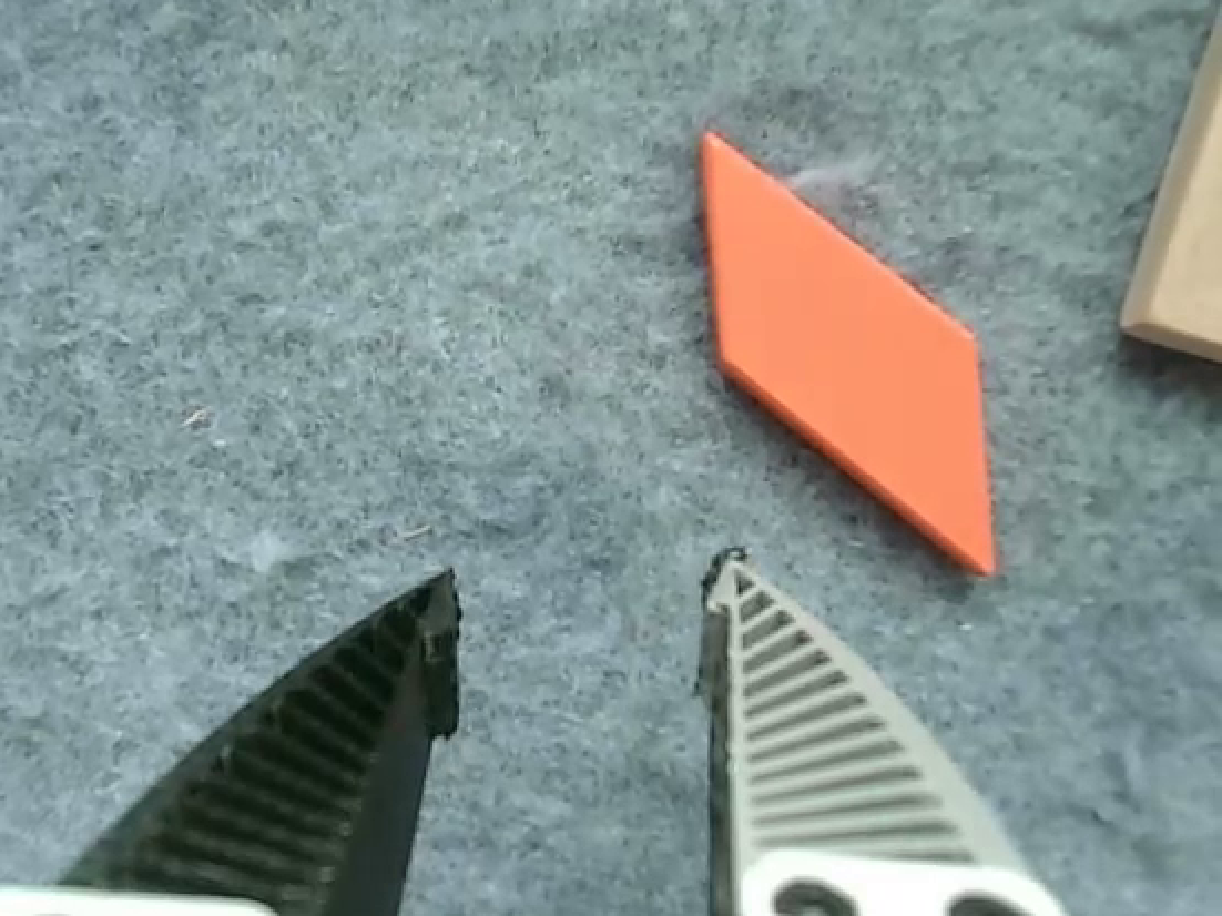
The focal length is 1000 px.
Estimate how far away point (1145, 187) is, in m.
0.148
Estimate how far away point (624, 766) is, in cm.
15.1
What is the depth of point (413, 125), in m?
0.160
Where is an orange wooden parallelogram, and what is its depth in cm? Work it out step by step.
Pixel: (846, 349)
Edges: (790, 424), (905, 281)
Size in pixels = √((905 - 790)² + (424 - 281)²) = 184 px
Actual size ≈ 2.6 cm
Distance from the camera = focal length × actual size / size in pixels = 1000 × 2.6 / 184 = 14.1 cm
